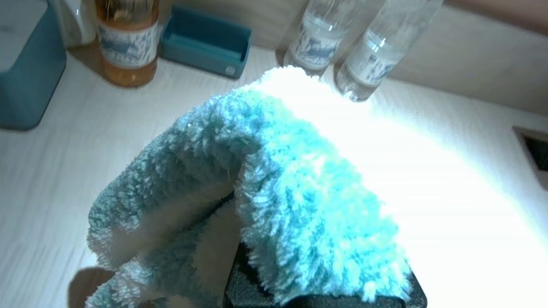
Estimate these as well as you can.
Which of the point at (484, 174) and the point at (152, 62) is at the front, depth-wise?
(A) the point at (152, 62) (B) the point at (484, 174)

A

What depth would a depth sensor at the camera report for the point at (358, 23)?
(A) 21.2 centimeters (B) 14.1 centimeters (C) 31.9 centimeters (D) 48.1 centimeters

D

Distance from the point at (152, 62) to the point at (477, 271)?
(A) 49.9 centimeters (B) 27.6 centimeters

A

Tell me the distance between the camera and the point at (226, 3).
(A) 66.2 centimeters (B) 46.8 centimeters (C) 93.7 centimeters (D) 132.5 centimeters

B

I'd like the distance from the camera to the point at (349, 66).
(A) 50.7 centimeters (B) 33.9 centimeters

A

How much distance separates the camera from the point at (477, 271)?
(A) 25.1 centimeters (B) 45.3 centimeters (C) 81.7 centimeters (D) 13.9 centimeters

B

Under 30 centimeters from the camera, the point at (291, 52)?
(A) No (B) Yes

A

